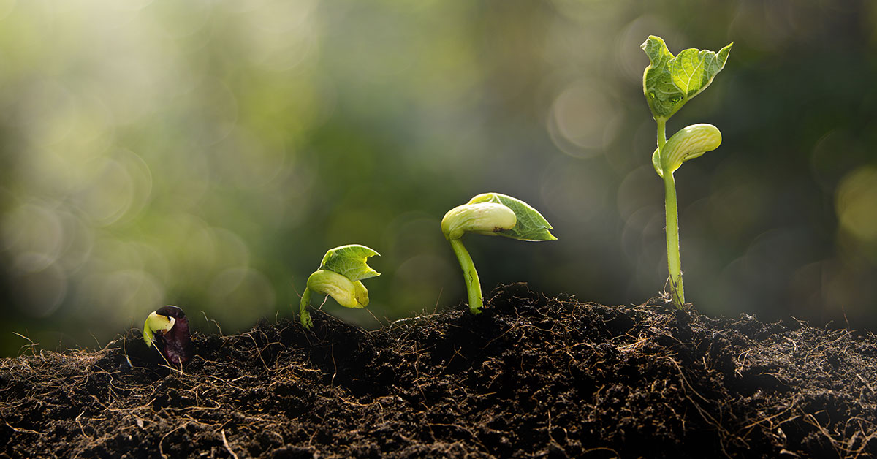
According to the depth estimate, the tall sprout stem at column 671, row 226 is 17 centimeters from the camera.
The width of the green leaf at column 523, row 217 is 1 centimeter.
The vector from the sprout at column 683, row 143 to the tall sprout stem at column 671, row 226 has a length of 2 centimeters.
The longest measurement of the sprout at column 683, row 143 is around 7 centimeters.
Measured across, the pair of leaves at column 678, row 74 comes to 3 centimeters.
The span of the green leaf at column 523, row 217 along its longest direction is 2 centimeters.
